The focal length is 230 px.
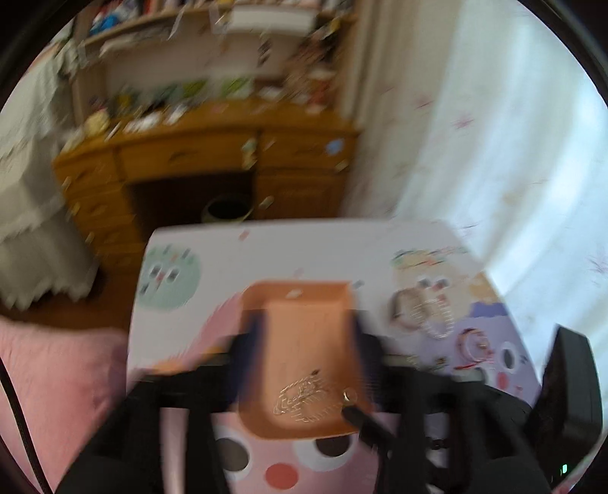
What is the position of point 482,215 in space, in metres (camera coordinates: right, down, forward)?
(0.402, -0.095, 0.406)

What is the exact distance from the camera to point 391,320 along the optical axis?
1.004 feet

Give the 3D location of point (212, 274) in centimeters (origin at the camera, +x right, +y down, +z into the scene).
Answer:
(-12.9, 2.4, 31.8)

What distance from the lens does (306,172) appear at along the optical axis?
77.4 centimetres

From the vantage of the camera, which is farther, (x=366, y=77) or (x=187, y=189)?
(x=187, y=189)

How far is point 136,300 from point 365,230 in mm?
403

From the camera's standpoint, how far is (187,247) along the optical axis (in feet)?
1.125

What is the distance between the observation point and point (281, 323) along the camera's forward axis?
0.924 ft

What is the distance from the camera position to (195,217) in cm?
118.7

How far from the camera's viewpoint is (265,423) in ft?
0.639

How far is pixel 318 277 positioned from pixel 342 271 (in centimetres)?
4.2

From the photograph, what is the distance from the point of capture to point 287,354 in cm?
25.7

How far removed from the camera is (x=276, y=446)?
18.4cm

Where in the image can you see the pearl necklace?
(300, 395)

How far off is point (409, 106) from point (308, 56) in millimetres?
625

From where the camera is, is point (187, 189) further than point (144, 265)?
Yes

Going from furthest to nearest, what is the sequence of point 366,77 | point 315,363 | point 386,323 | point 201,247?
point 366,77 > point 201,247 > point 386,323 > point 315,363

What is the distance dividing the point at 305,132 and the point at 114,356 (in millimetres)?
791
